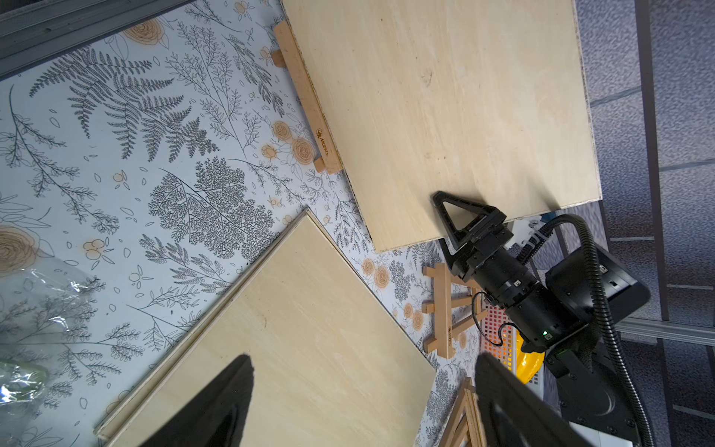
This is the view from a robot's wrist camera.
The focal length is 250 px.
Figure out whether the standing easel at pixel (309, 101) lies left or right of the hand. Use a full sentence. From the hand's current position, the standing easel at pixel (309, 101) is to the left.
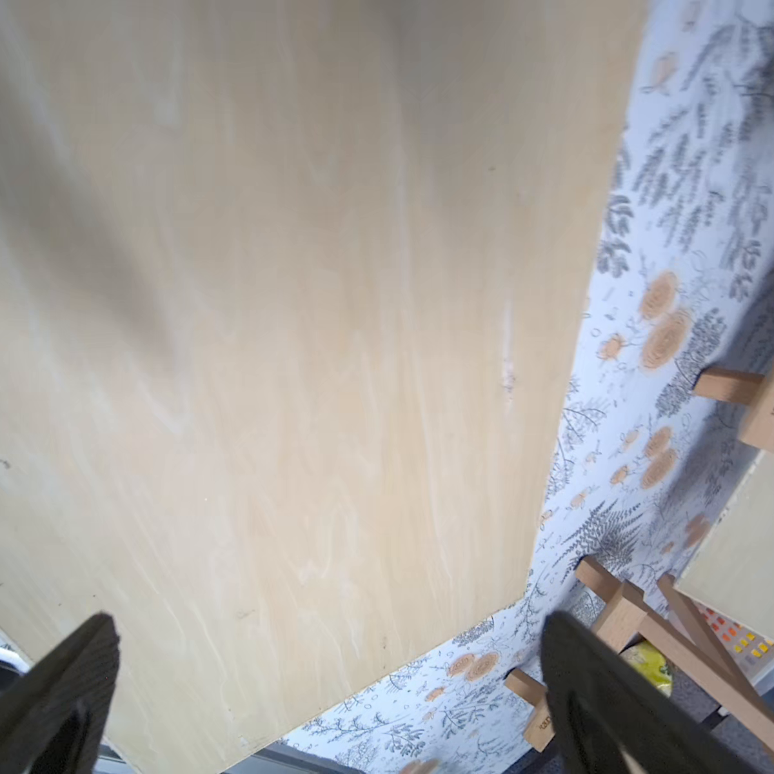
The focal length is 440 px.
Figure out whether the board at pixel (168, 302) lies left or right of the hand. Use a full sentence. From the hand's current position, the board at pixel (168, 302) is to the left.
